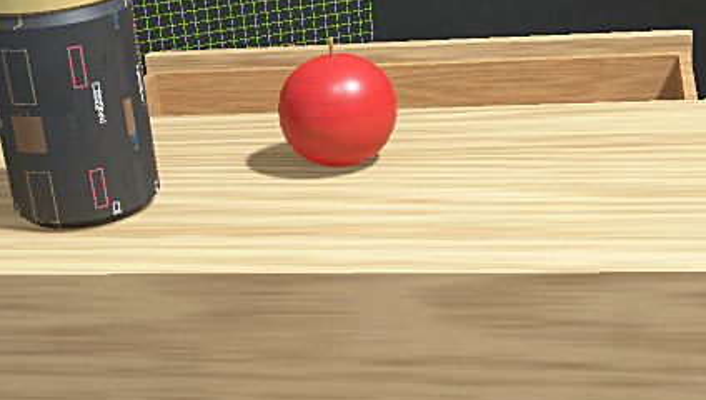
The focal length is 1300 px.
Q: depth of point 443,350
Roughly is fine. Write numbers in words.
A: fifty-nine centimetres
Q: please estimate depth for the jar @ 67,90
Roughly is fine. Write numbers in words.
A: sixty-four centimetres
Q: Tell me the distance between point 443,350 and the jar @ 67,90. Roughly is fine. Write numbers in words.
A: twenty-two centimetres
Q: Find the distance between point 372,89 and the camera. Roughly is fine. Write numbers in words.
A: sixty-nine centimetres
